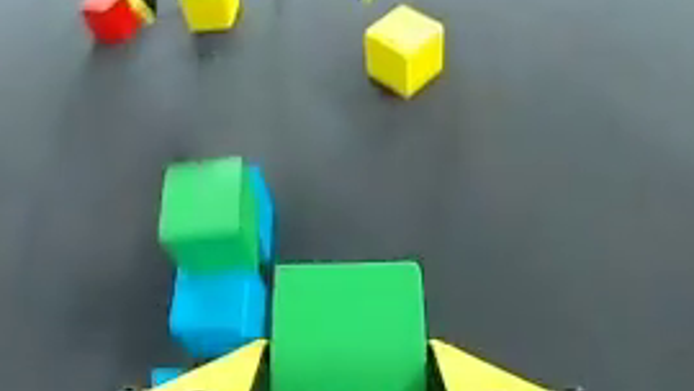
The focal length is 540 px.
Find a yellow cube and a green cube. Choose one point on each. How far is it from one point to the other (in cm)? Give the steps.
Yellow cube: pixel (404, 42), depth ≈ 27.8 cm
Green cube: pixel (348, 322), depth ≈ 10.6 cm
Gap in the image plane ≈ 9.4 cm
Depth gap = 27.8 - 10.6 = 17.2 cm
Distance = √(gap in the image plane² + depth gap²) = √(9.4² + 17.2²) = 19.6 cm
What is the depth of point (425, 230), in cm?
24.1
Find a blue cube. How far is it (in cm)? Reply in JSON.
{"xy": [214, 317], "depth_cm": 18.9}
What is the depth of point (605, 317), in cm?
20.3
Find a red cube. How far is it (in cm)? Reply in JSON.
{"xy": [111, 21], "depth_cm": 34.0}
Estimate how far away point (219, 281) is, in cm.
19.9
